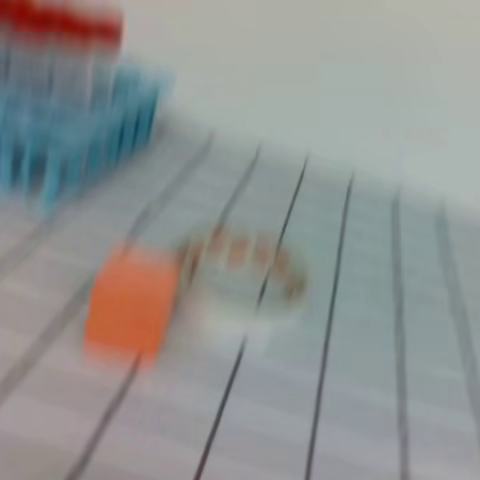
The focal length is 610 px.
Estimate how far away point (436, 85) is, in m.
0.600
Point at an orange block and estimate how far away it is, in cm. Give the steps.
Location: (134, 294)
Edges: (92, 294), (172, 311)
Apparent size = sqrt((172 - 92)^2 + (311 - 294)^2) = 82 px
Physical size ≈ 4.0 cm
Distance = focal length * physical size / apparent size = 610 * 4.0 / 82 = 29.8 cm
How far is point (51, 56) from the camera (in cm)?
42.6
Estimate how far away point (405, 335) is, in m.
0.401
